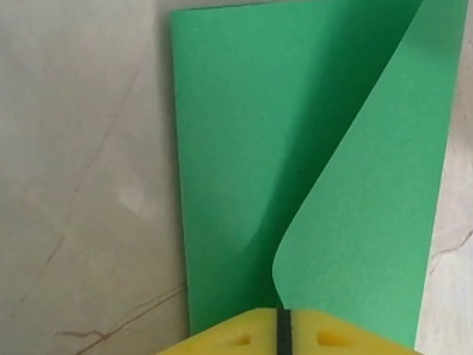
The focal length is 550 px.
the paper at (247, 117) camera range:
8.9 cm
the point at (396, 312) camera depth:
11.9 cm
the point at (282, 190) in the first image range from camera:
9.7 cm
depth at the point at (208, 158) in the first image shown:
8.6 cm
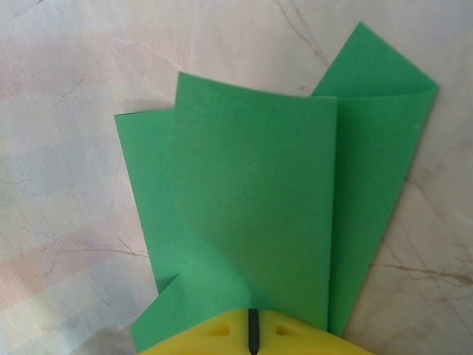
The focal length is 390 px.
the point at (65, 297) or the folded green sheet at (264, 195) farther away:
the point at (65, 297)
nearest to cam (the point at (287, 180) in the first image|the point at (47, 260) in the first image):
the point at (47, 260) in the first image
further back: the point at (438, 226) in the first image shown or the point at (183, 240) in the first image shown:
the point at (438, 226) in the first image shown
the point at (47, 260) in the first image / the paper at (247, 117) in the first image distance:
3.6 cm
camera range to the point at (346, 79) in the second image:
6.1 cm
